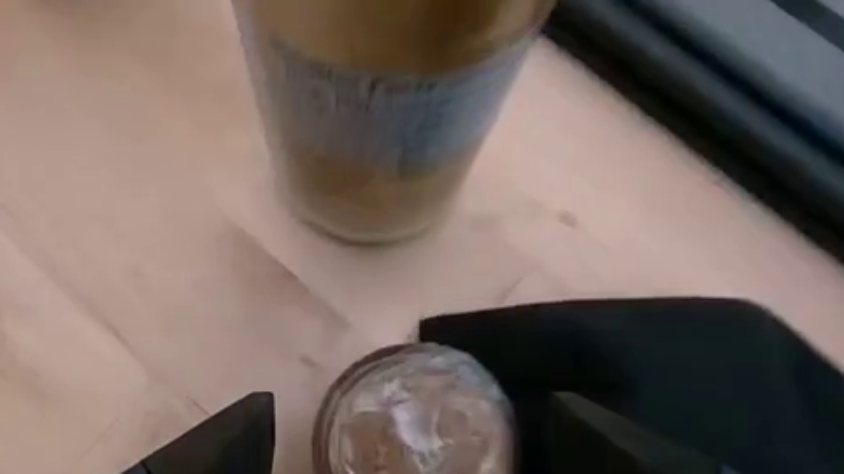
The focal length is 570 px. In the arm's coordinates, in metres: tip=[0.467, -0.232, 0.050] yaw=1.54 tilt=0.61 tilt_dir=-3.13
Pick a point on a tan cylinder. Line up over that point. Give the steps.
Tan cylinder: at (381, 111)
Where the gripper would land: (403, 428)
Error right in the image ≈ -0.007 m
Error up in the image ≈ 0.049 m
Image right, in the arm's axes = (cos(yaw), sin(yaw)) = (cos(1.54), sin(1.54)) = (0.031, 1.000)
Image up, in the arm's axes = (-sin(yaw), cos(yaw)) = (-1.000, 0.031)
Move = error right × image right + error up × image up = -0.007 × (0.031, 1.000) + 0.049 × (-1.000, 0.031) = (-0.049, -0.005) m
Goal = tip + move = (0.467, -0.232) + (-0.049, -0.005) = (0.418, -0.237) m
Distance to move = √((-0.049)² + (-0.005)²) = 0.049 m
Lined up to begin with (within 0.02 m)? 0.049 ≥ 0.02, so no
